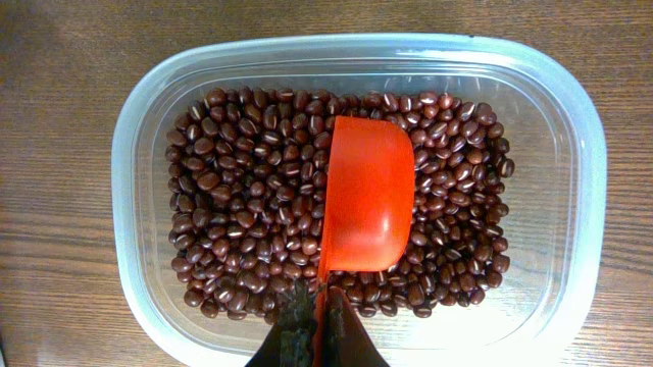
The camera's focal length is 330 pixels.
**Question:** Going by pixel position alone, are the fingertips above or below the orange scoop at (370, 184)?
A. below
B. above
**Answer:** A

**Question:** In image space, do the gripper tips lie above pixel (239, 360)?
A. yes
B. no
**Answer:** A

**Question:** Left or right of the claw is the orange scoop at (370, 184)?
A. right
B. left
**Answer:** A

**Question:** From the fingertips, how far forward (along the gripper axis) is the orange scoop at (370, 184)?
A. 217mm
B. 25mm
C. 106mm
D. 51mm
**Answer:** B

